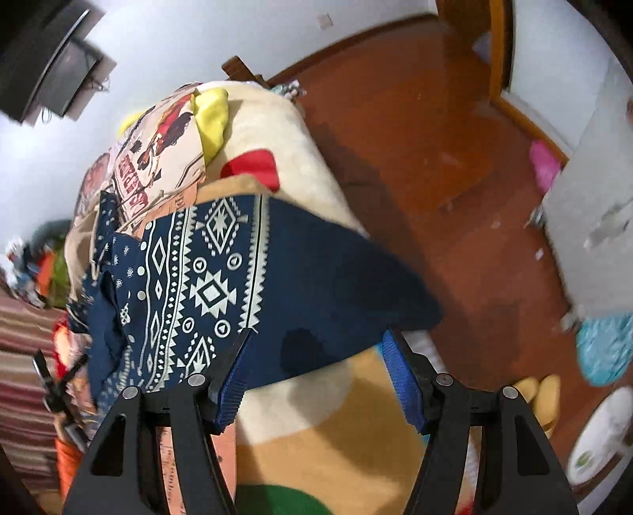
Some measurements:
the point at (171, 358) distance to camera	14.9 centimeters
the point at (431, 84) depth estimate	78.0 centimeters
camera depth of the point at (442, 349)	57.3 centimeters
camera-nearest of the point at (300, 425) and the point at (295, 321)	the point at (300, 425)
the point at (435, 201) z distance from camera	67.7 centimeters
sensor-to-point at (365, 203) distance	76.7 centimeters
